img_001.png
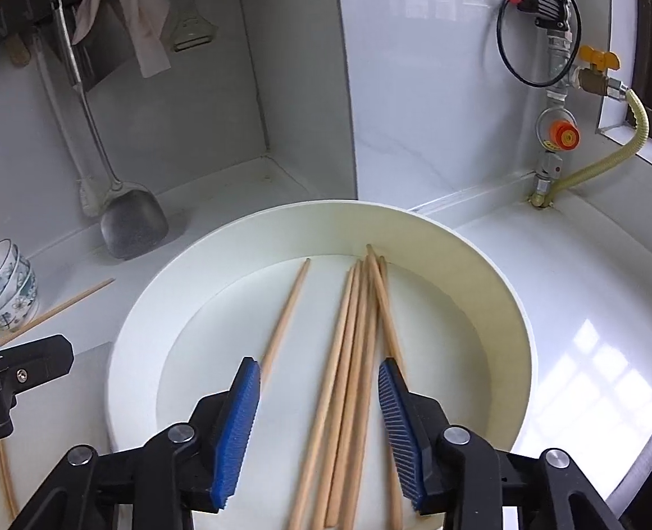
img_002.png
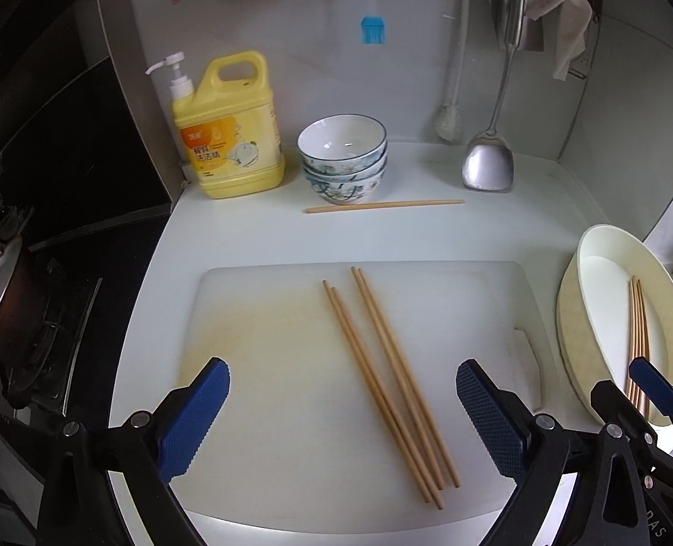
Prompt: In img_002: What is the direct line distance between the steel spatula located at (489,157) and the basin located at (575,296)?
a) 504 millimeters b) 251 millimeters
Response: b)

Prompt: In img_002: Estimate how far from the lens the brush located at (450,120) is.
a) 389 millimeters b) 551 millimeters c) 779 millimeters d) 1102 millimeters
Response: a)

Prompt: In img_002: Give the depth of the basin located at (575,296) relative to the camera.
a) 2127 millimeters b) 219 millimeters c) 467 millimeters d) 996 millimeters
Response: b)

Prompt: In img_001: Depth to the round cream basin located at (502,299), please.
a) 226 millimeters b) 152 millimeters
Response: a)

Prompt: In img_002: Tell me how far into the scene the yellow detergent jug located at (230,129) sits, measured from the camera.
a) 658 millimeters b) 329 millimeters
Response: b)

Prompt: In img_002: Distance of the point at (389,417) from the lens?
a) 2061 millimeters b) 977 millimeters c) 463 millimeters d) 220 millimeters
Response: d)

